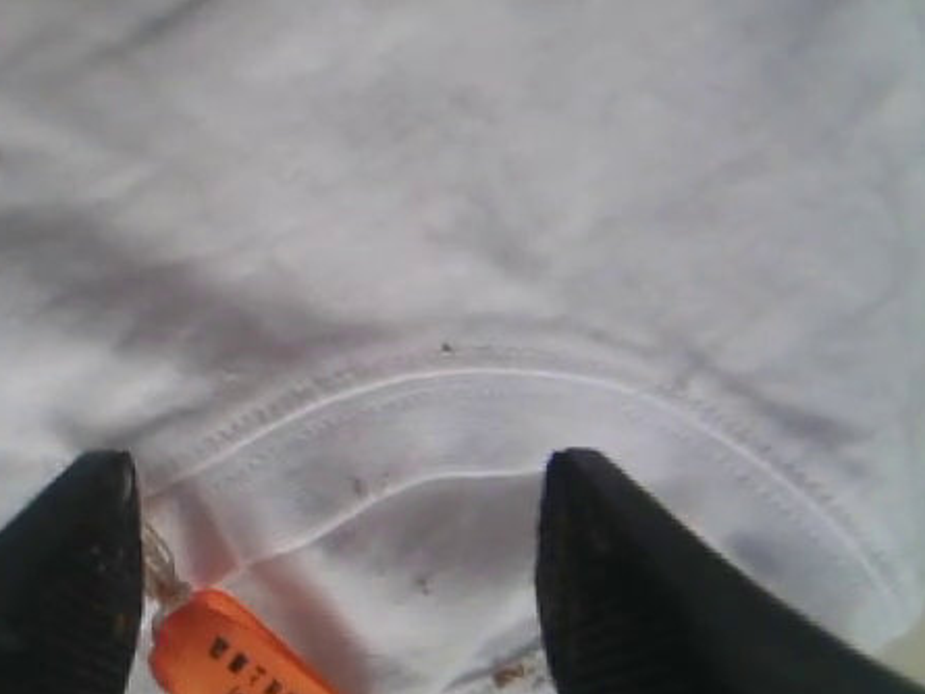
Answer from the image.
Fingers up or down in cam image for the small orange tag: Down.
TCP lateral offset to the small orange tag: 1.3 cm to the left.
